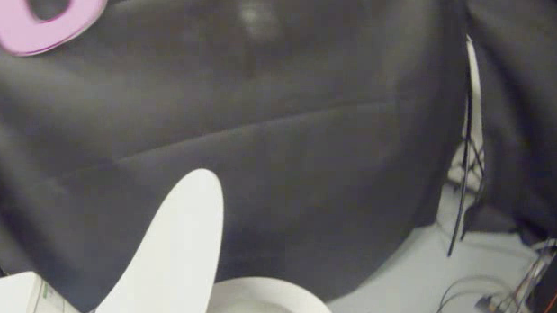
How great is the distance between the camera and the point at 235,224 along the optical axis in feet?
2.05

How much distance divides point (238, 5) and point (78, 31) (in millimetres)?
310

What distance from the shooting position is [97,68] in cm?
45.0

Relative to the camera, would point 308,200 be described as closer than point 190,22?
No

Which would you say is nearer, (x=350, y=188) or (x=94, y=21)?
(x=94, y=21)

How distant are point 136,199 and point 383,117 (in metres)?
0.59

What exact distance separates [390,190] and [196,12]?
64.5 centimetres

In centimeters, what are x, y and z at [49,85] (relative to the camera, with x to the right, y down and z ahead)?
(-42.6, -19.2, 42.4)

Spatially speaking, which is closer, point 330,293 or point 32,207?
point 32,207

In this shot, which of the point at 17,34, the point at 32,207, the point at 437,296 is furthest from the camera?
the point at 437,296

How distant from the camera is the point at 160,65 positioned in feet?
1.59

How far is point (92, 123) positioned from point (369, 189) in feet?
2.11

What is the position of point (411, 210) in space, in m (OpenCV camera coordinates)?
(0.396, 0.158, 0.773)

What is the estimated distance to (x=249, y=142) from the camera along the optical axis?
578mm

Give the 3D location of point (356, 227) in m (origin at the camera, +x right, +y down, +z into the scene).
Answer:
(0.211, 0.201, 0.722)

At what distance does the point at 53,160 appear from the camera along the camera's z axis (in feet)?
1.53

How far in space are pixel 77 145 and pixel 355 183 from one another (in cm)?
62.1

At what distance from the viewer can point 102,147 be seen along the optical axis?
49.4 centimetres

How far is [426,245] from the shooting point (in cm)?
87.3

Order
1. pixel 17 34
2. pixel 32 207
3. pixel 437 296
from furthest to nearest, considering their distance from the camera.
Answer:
1. pixel 437 296
2. pixel 32 207
3. pixel 17 34

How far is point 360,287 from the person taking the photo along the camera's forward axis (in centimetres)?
78.0

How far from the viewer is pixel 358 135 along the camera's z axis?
64.2 cm

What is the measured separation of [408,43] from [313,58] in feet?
0.91
